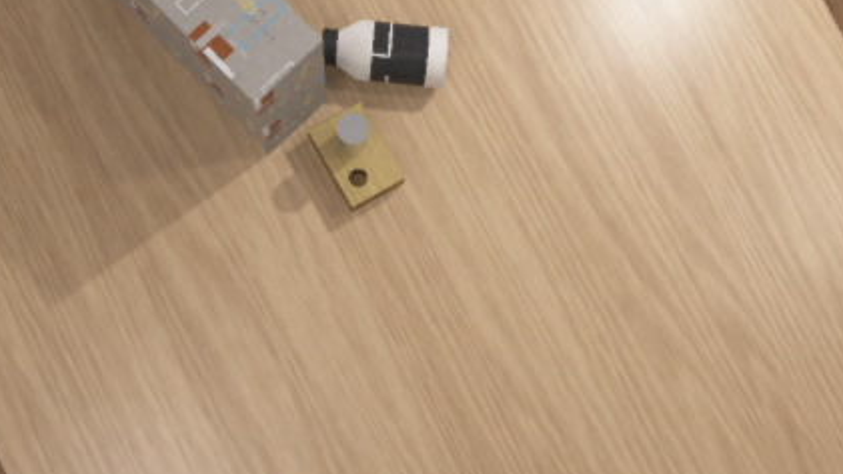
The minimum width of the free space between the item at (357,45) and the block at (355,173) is 1.9 centimeters.
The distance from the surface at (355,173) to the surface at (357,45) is 10.6 centimeters.
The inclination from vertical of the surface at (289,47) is 90 deg.
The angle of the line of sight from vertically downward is 8 deg.
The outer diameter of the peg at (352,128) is 2.5 centimeters.
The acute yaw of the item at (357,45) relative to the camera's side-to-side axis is 5 deg.
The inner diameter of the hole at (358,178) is 1.6 centimeters.
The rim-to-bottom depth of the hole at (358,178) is 2.5 centimeters.
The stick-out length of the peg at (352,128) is 4.3 centimeters.
